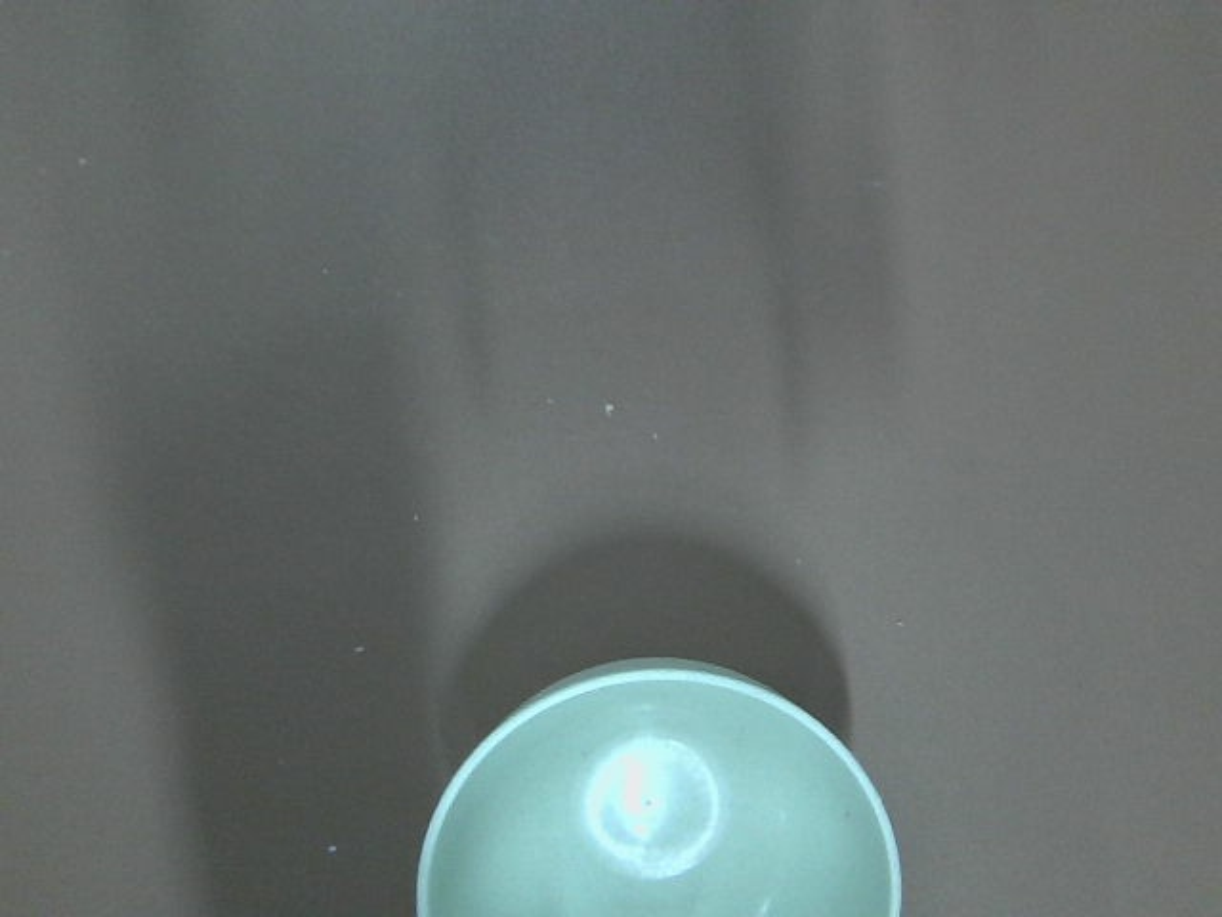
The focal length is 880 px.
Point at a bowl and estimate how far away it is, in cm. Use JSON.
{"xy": [659, 788], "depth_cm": 29.3}
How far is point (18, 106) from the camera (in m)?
0.272
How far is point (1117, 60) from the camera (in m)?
0.275
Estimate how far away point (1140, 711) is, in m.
0.300
